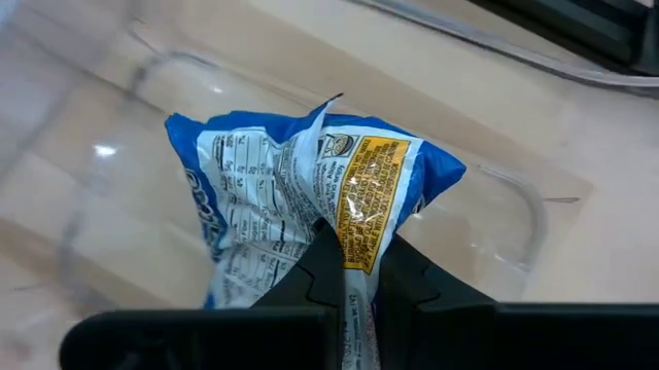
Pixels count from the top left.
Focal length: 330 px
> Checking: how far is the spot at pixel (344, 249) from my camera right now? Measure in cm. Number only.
8.6
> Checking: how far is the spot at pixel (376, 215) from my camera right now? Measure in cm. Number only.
8.9
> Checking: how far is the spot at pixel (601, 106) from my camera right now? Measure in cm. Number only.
16.1
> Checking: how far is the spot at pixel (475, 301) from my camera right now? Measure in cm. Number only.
6.1
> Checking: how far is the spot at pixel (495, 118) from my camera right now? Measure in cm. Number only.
16.5
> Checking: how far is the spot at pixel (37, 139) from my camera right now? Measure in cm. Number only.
18.2
